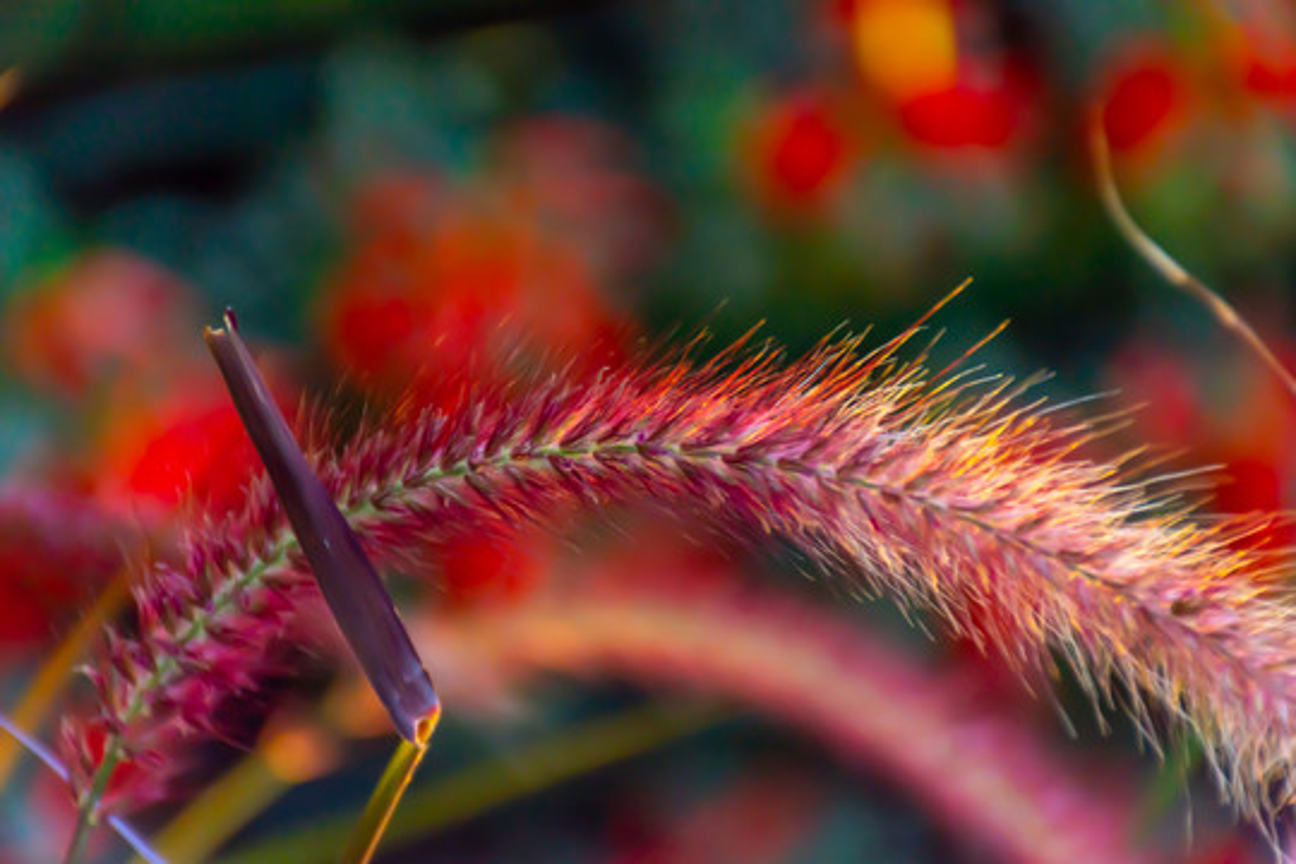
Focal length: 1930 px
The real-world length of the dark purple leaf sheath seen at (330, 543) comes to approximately 0.05 metres.
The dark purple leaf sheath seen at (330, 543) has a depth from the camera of 0.24 metres.
